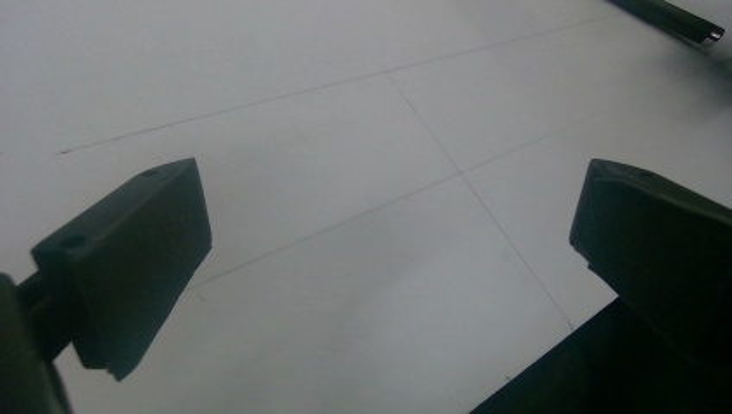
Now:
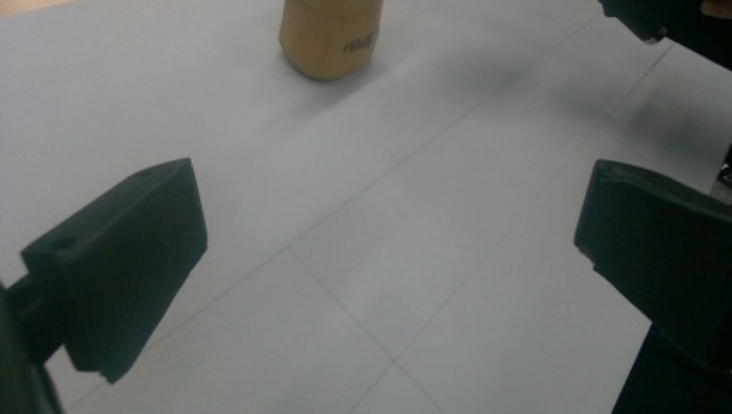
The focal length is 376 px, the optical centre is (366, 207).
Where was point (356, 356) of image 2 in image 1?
[428, 159]
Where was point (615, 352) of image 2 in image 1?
hidden
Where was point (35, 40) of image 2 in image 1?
out of view
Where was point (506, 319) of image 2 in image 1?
[565, 180]
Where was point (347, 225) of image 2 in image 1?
[440, 73]
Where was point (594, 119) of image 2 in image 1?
[693, 67]
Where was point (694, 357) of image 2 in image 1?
on the gripper
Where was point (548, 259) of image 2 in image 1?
[615, 152]
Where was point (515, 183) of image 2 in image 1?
[598, 90]
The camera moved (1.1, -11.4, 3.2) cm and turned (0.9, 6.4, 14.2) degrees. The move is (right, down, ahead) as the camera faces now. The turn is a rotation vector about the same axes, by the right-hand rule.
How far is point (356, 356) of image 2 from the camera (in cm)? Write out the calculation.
In image 1: (428, 159)
Lens distortion: small
Corrected for the turn = (428, 159) rotated by (-0.9, -6.4, -14.2) degrees = (373, 157)
Disparity in y = 157 - 356 = -199 px
Pixels from centre = 157 - 207 = -50 px
Depth = (focal length * move down - pixels from centre * move ahead) / disparity = (376 * (-11.4) - (-50) * 3.2) / (-199) = (-4286.4 - (-160)) / (-199) = -4126.4 / (-199) = 20.7 cm
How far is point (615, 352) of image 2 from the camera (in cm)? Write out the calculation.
In image 1: hidden, so can't triangulate
Estimated depth: about 23.7 cm
